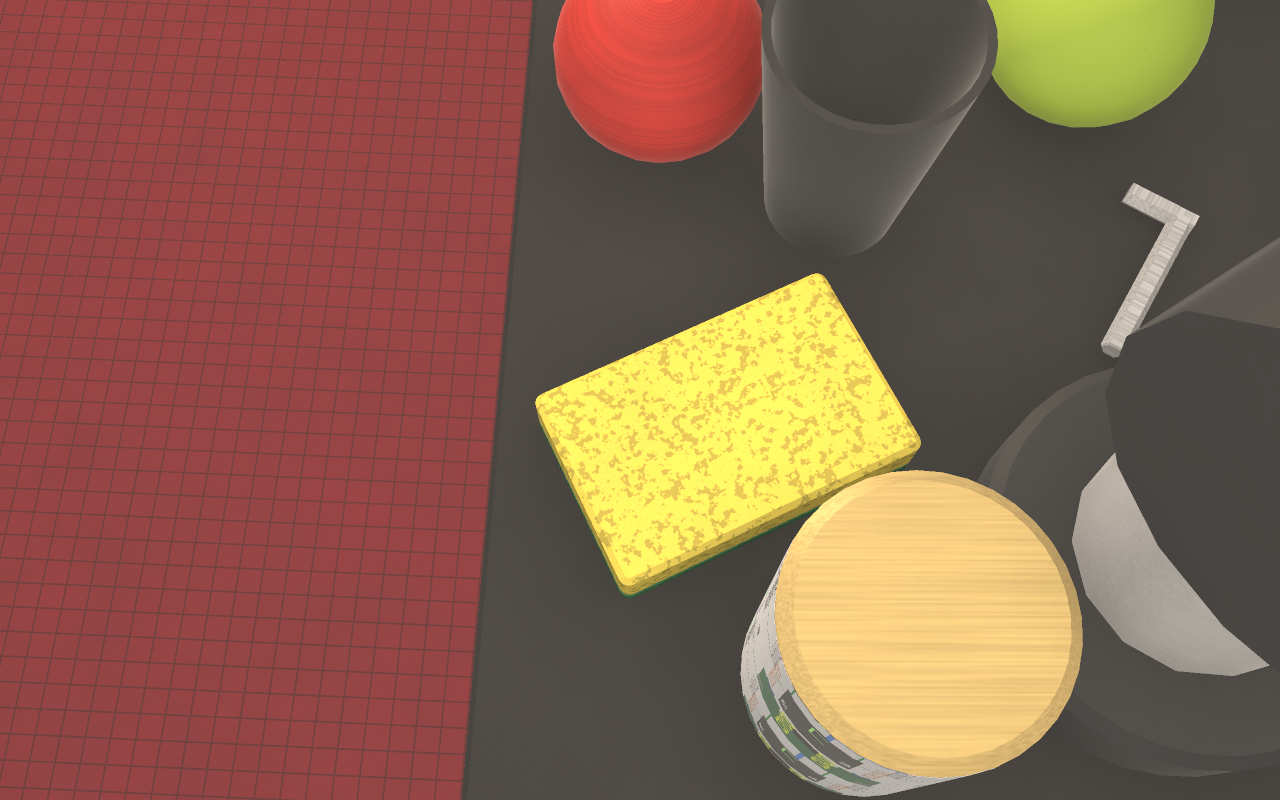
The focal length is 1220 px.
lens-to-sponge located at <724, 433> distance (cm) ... 39.6
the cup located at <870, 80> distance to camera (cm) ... 42.5
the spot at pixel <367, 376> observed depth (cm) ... 110.5
